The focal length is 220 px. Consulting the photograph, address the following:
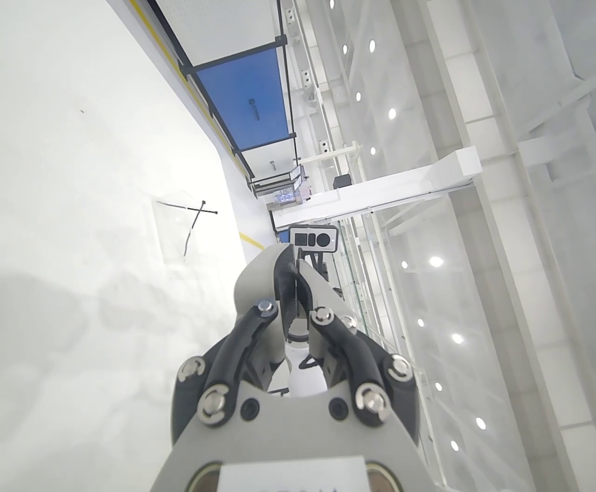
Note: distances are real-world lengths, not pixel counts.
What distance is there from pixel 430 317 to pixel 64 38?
4.62 metres

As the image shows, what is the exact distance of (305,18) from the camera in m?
4.01

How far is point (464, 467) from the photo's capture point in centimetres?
347.1

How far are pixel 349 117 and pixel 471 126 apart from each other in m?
2.63

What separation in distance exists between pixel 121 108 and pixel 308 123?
4.76 meters

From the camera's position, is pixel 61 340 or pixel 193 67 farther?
pixel 193 67

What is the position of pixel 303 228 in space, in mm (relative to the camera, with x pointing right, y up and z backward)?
(13, 38, -273)

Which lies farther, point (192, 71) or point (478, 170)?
point (478, 170)

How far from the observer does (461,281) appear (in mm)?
3027

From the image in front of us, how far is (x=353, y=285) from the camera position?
5203 millimetres

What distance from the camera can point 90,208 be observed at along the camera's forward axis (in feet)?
0.64

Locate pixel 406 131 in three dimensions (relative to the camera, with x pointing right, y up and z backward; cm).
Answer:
(178.8, 201.3, -331.8)

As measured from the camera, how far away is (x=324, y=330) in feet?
0.27

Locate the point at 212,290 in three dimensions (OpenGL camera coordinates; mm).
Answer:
(-154, -61, -403)

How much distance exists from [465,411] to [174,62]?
5867 millimetres

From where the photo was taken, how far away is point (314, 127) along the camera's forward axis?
14.156 feet

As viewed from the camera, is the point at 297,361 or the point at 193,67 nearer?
the point at 297,361

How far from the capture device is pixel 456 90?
7.921 ft

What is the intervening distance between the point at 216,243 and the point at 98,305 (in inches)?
11.87

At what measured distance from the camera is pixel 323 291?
10.6cm

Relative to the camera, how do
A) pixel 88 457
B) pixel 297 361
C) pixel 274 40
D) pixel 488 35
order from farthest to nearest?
pixel 488 35
pixel 274 40
pixel 297 361
pixel 88 457

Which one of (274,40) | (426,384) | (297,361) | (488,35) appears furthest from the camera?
(426,384)

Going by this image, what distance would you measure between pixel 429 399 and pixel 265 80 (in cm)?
581.0
